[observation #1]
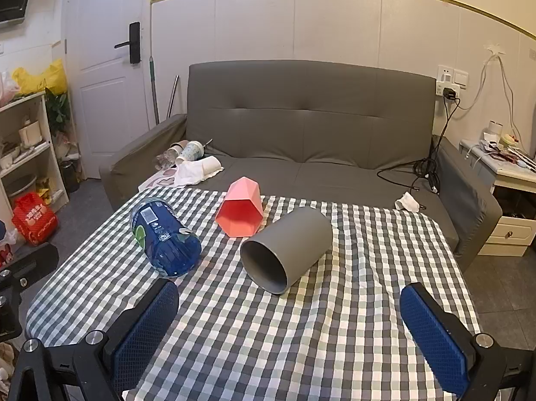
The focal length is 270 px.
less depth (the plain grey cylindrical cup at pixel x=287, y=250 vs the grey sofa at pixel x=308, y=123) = plain grey cylindrical cup
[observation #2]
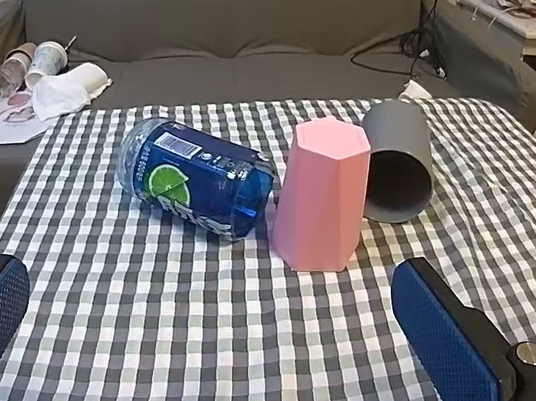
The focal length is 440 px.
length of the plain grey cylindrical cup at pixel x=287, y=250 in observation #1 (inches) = 5
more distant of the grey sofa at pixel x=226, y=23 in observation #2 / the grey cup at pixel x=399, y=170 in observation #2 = grey sofa
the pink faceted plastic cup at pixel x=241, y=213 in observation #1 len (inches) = 4
